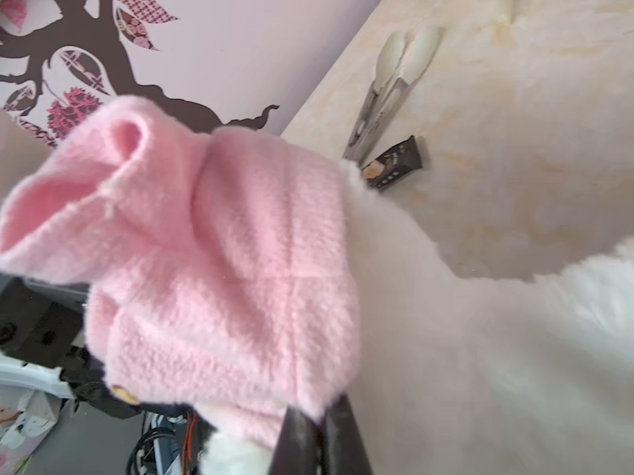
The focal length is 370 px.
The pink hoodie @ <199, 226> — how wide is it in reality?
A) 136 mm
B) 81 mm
B) 81 mm

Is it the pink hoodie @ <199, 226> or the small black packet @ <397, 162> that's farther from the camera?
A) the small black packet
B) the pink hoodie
A) the small black packet

